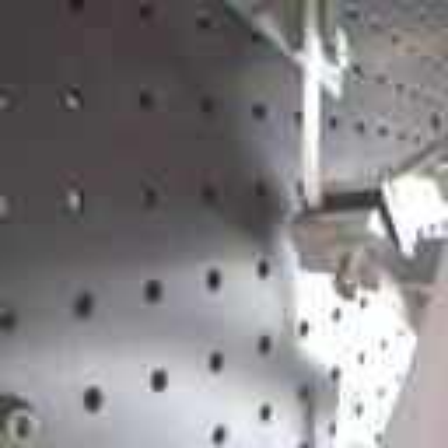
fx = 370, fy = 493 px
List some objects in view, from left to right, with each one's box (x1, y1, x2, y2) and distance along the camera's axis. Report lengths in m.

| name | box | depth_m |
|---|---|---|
| metal bolt | [7, 410, 38, 444] | 0.098 |
| metal bracket | [224, 0, 350, 98] | 0.147 |
| white rod | [301, 0, 322, 206] | 0.131 |
| metal bolt | [326, 28, 350, 70] | 0.164 |

